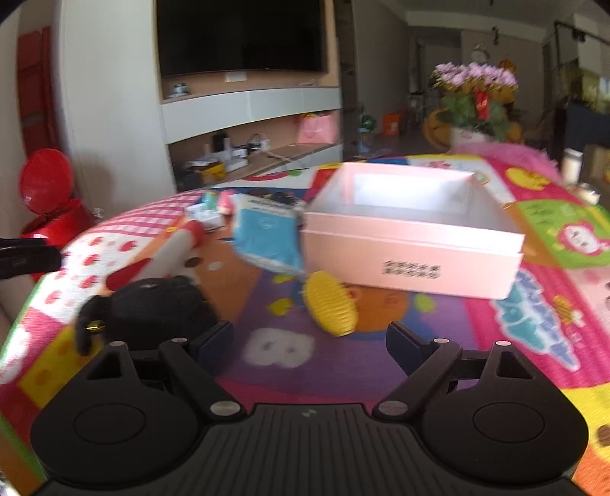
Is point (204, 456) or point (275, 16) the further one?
point (275, 16)

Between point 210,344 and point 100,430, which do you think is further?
point 210,344

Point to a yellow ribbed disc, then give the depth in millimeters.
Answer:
[331,307], 209 millimeters

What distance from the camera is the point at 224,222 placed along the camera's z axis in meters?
0.404

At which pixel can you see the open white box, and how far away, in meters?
(411, 232), 0.228 meters

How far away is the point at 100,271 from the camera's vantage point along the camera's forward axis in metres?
0.310

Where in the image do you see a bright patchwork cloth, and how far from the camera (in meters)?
[533, 213], 0.384 meters

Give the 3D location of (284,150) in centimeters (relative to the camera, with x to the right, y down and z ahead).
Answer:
(-19.8, -83.7, 211.4)

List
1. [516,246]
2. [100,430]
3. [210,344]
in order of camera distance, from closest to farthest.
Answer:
[100,430] → [210,344] → [516,246]

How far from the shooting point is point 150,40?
2.681 ft

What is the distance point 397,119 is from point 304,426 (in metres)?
4.688

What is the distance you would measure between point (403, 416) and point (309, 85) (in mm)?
2283

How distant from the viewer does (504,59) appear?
3.305 m

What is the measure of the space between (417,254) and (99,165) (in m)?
1.194

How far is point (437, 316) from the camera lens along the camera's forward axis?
0.718 ft

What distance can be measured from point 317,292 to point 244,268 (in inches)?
4.37

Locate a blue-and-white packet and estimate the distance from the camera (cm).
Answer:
(267, 232), 27.4 cm

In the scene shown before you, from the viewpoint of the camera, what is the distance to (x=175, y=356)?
0.258 feet

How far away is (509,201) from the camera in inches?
16.66

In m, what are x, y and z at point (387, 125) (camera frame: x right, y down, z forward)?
(1.198, -2.040, 3.958)

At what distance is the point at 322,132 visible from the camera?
2233 mm
